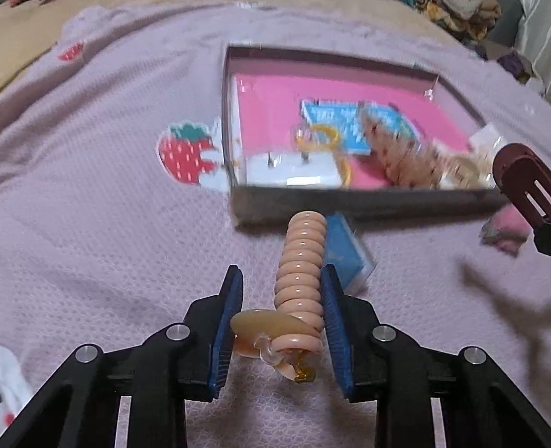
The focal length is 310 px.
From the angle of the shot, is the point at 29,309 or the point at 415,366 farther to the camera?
the point at 29,309

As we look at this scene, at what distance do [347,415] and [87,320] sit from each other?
151 mm

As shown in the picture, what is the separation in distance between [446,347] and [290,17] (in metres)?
0.574

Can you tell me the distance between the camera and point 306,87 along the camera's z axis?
330 mm

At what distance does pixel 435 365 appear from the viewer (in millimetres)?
69

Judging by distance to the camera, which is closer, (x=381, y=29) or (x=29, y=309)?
(x=29, y=309)

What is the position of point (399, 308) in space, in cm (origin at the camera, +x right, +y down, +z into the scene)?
(7.9, 5.5, 18.0)

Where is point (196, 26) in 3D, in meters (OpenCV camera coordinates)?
(-0.126, -0.307, 0.396)

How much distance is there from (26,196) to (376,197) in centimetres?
27.0

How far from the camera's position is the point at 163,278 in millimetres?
172

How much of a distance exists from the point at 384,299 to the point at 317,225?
3.51 inches

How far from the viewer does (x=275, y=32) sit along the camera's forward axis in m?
0.420

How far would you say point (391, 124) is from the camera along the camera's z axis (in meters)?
0.301

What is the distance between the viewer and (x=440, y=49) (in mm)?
557

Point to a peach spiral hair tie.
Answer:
(298,282)

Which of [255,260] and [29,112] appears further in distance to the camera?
[29,112]

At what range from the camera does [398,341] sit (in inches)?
2.92

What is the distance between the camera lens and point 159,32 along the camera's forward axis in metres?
0.375
